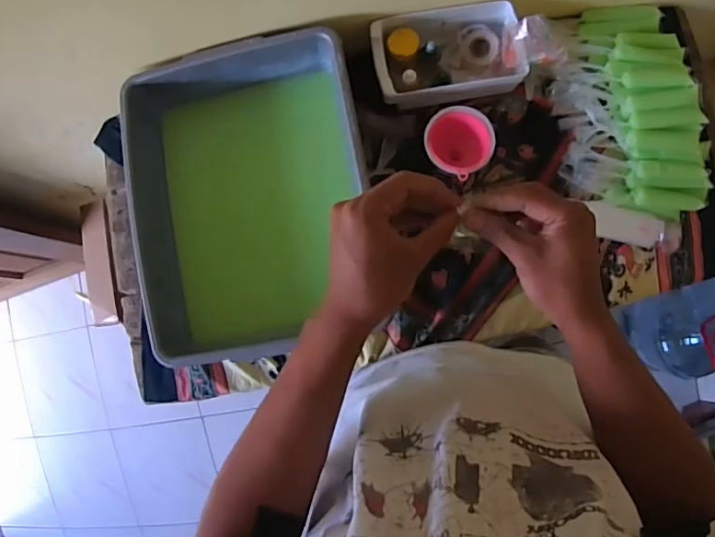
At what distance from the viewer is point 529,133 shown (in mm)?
789

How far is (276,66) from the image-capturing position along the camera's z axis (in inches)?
29.27

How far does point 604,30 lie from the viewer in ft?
2.487

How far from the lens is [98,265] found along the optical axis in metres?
1.180

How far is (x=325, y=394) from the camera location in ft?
1.435

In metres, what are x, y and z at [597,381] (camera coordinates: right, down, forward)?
(0.192, 0.094, 0.424)

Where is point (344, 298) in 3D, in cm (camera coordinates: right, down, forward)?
(-1.0, 2.2, 42.7)

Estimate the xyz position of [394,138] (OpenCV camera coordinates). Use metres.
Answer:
(0.051, -0.181, 0.778)

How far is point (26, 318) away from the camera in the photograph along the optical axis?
5.105 ft

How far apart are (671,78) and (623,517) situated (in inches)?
25.11

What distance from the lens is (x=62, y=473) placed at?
5.051 feet

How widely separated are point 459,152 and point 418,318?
0.764 ft

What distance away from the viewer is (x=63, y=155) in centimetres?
84.9

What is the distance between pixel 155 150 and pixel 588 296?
609 millimetres

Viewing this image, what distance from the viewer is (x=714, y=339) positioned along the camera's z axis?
0.971 metres

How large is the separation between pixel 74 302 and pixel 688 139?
1600 mm
